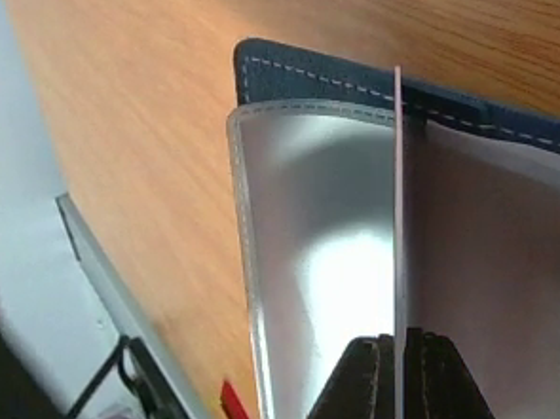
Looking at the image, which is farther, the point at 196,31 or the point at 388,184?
the point at 196,31

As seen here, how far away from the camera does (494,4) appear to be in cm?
9.6

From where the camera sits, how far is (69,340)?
854 millimetres

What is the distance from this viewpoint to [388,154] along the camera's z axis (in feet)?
0.447

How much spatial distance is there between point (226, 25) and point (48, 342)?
0.714 meters

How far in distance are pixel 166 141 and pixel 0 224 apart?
19.95 inches

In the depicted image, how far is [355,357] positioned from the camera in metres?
0.086

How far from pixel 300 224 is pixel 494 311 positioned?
2.69 inches

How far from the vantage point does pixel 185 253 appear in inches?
13.49

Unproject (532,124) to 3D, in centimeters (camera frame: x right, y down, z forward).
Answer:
(3.5, -1.2, 9.9)

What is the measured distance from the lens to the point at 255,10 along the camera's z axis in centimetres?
16.9

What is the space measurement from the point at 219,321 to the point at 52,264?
507 millimetres

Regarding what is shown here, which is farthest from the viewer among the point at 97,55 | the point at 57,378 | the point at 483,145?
the point at 57,378

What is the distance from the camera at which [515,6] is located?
3.64 inches

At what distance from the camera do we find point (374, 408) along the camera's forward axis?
0.076m

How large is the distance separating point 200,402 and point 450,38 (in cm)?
39.3

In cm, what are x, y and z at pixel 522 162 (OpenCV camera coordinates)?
(3.4, -0.6, 10.2)

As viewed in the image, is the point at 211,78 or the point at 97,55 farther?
the point at 97,55

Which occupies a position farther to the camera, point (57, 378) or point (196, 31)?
point (57, 378)

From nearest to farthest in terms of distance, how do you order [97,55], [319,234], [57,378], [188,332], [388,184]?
[388,184]
[319,234]
[97,55]
[188,332]
[57,378]

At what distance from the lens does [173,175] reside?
304 millimetres

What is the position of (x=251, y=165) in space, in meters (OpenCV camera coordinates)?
(-0.007, -0.012, 0.197)

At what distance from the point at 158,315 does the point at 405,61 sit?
38.0 cm
